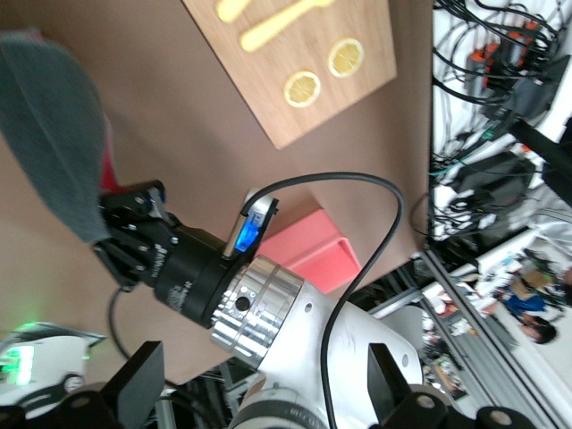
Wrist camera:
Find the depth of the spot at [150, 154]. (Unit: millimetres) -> ~526 mm
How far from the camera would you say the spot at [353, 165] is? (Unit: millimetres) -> ~752 mm
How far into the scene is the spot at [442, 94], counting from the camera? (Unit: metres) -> ~0.699 m
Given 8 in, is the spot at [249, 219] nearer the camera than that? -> no
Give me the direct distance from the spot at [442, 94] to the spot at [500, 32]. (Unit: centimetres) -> ~13.6 cm
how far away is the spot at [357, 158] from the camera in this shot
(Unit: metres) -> ~0.738 m
